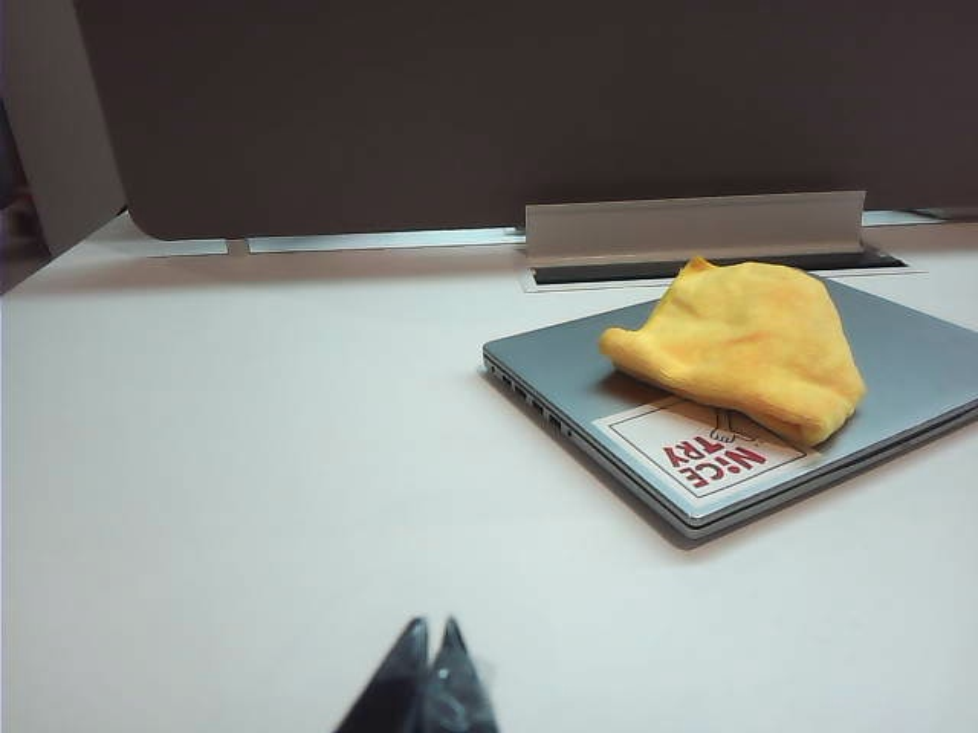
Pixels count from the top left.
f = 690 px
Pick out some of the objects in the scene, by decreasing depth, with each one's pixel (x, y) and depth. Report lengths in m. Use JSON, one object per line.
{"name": "black desk divider panel", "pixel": [226, 118], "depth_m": 0.690}
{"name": "yellow cloth", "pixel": [769, 344], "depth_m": 0.414}
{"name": "gray laptop", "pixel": [706, 471], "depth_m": 0.363}

